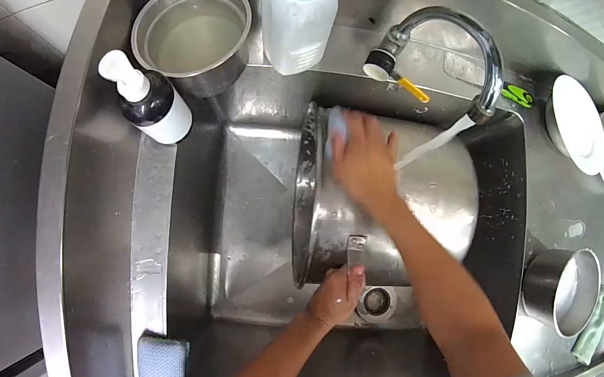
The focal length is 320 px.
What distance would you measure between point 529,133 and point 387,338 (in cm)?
61.0

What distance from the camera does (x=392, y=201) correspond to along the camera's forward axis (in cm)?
42.1

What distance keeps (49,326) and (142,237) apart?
20.5cm

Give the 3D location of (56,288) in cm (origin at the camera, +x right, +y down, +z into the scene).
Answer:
(-25.0, 9.6, 24.7)

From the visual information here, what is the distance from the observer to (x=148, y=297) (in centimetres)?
42.1

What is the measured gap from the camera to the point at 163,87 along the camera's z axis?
1.094 feet

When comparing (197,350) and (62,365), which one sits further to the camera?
(197,350)

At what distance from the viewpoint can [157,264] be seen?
1.408 ft

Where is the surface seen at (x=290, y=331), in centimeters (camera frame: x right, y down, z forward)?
(-1.6, 21.0, 44.5)

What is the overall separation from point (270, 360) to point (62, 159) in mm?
354

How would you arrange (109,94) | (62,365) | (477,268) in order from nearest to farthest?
(62,365), (109,94), (477,268)

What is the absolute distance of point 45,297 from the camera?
24.3 cm

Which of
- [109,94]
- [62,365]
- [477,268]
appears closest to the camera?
[62,365]

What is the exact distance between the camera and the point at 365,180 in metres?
0.434

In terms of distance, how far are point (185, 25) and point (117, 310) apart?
435 millimetres

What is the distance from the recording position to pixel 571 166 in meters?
0.510

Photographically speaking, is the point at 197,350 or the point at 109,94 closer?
the point at 109,94

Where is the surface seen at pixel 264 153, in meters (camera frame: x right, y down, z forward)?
(-0.095, -0.090, 0.822)

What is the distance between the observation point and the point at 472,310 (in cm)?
30.5

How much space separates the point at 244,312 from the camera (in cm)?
76.8

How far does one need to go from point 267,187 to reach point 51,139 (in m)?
0.595

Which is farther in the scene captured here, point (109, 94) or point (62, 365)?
point (109, 94)

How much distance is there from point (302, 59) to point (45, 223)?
379 millimetres
